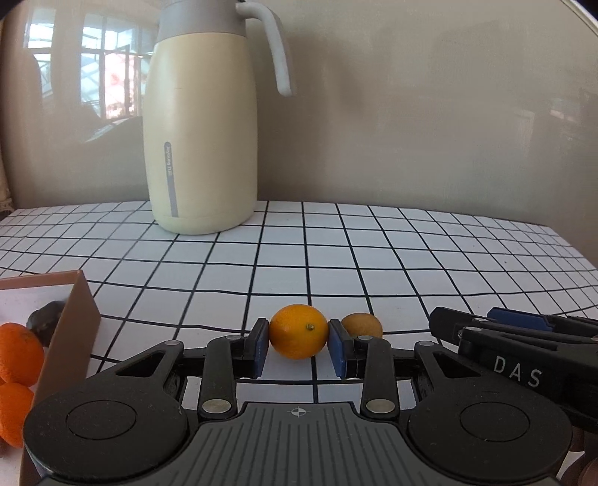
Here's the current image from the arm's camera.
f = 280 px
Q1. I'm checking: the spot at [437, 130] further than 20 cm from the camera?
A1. Yes

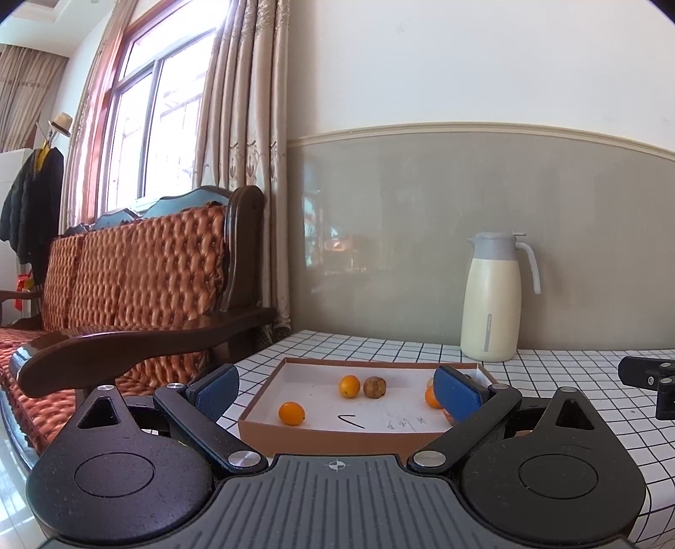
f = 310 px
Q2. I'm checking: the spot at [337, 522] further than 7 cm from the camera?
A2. No

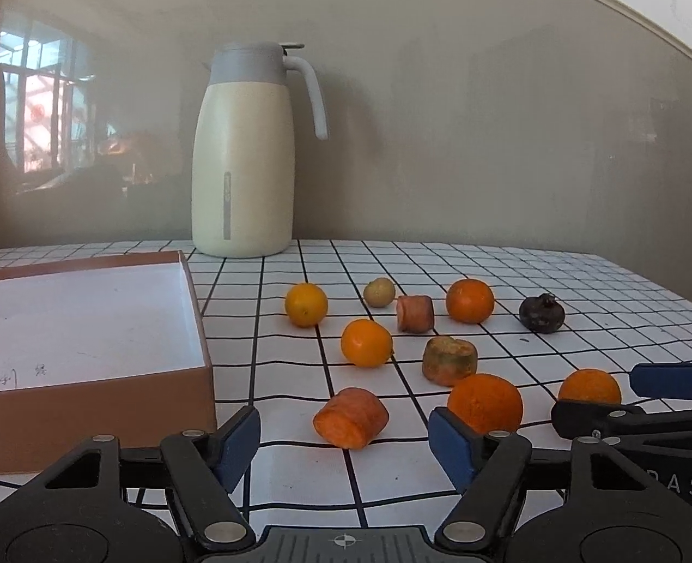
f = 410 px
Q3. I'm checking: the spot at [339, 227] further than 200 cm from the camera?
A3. No

